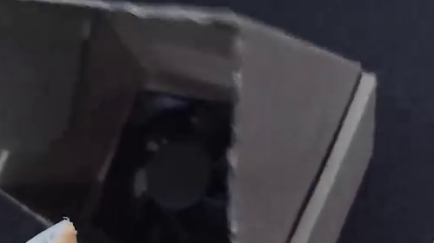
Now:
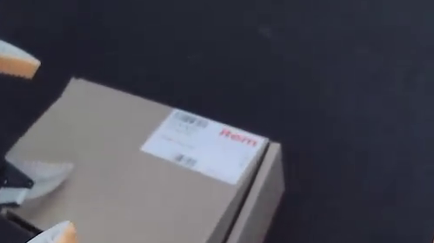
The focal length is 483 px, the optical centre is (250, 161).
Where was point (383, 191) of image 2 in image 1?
out of view
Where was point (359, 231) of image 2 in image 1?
out of view
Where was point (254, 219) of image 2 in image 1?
[338, 188]
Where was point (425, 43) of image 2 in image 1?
out of view
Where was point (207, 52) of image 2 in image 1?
out of view
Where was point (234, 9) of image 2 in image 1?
out of view
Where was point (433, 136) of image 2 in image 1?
out of view
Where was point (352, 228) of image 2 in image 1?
out of view
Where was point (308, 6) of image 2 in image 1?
out of view
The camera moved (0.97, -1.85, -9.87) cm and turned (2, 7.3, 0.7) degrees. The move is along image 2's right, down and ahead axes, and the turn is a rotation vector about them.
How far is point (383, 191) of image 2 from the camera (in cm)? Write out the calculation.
Same point in image 1: out of view, so can't triangulate
Depth by eye ~ 38.6 cm
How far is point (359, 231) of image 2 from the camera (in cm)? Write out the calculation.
Same point in image 1: out of view, so can't triangulate
Depth by eye ~ 37.5 cm
